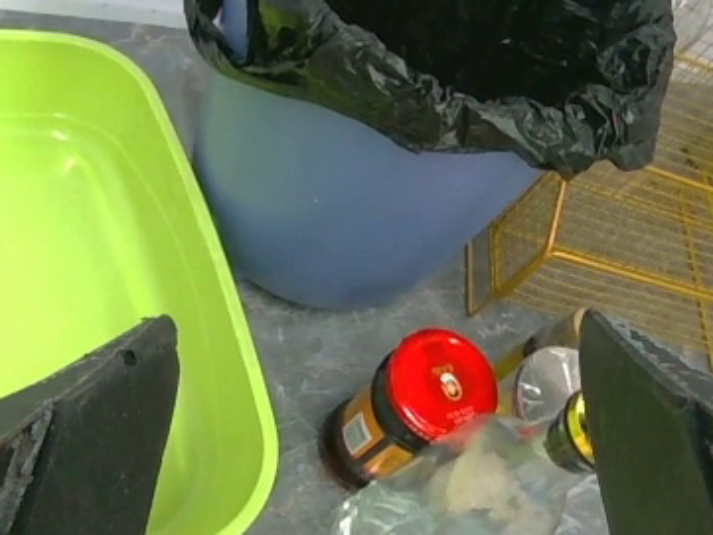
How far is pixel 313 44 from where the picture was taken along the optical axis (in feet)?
1.082

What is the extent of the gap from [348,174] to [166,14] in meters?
0.350

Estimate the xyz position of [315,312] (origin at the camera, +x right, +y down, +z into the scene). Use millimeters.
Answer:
(-30, 33, 578)

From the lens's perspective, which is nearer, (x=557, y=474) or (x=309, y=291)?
(x=557, y=474)

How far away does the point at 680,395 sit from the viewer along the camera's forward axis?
0.100 meters

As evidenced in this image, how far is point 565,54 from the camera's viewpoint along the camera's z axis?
0.471 m

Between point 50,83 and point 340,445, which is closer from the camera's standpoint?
point 340,445

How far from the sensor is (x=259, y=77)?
0.368 m

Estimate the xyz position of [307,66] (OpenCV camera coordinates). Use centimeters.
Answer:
(-2.1, -8.7, 33.3)

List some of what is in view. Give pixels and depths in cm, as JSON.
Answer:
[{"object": "red-lidded jar", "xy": [427, 395], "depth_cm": 42.1}]

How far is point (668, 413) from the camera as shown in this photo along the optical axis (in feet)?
0.328

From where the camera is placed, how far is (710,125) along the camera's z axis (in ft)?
2.523

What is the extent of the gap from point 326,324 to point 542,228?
217 mm

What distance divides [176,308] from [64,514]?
42.4cm

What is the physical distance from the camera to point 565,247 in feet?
2.307

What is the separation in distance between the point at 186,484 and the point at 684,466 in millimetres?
425

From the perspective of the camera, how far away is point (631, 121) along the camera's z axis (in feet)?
1.203

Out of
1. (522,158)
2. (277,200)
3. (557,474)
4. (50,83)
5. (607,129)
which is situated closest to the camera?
(557,474)
